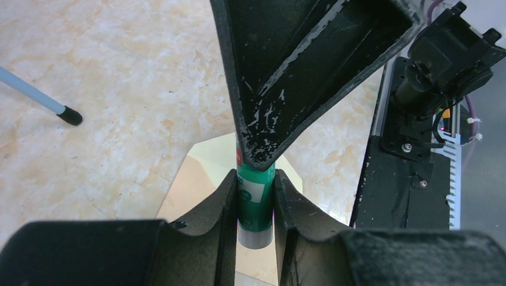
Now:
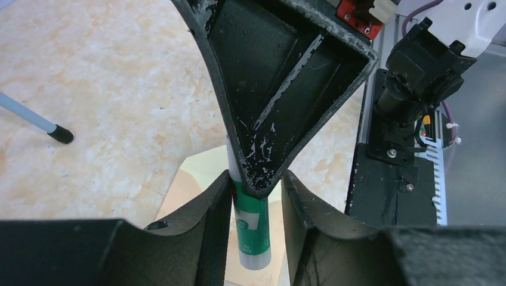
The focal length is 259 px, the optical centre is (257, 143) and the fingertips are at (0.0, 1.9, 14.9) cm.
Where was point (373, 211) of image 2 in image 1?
[383, 206]
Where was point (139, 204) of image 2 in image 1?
[147, 188]
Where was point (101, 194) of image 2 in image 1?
[109, 177]
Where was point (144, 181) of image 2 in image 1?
[151, 166]
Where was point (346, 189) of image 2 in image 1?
[357, 183]
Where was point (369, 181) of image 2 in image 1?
[380, 175]
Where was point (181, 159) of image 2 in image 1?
[189, 145]
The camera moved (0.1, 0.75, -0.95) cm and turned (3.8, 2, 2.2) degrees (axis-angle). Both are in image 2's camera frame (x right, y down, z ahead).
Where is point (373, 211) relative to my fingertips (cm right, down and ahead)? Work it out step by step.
In image 1: (383, 206)
Lens distortion: small
Corrected for the turn = (383, 206) rotated by (-3.8, -2, -2.2) degrees = (377, 219)
Shift in y = 219 - 211 = 8 px, too small to triangulate
Estimated depth: about 34.2 cm
Right of the camera: about 15.6 cm
Down from the camera: about 9.1 cm
Offset = (right, down, depth) - fingertips = (15.6, 9.1, 34.2) - (0.0, 1.9, 14.9) = (15.6, 7.2, 19.3) cm
Is that point where the fingertips would close? no
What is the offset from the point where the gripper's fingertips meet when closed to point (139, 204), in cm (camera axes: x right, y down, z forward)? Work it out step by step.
In image 1: (147, 188)
Lens distortion: small
Corrected for the turn = (147, 188) rotated by (-3.8, -2, -2.2) degrees = (137, 211)
Shift in y = 211 - 204 = 7 px, too small to triangulate
Estimated depth: about 32.3 cm
Right of the camera = (x - centre x) * depth / focal length = (139 - 257) * 32.3 / 259 = -14.7 cm
Down from the camera = (y - centre y) * depth / focal length = (204 - 143) * 32.3 / 259 = 7.6 cm
Offset = (right, down, depth) - fingertips = (-14.7, 7.6, 32.3) - (0.0, 1.9, 14.9) = (-14.7, 5.7, 17.4) cm
Is that point where the fingertips would close? no
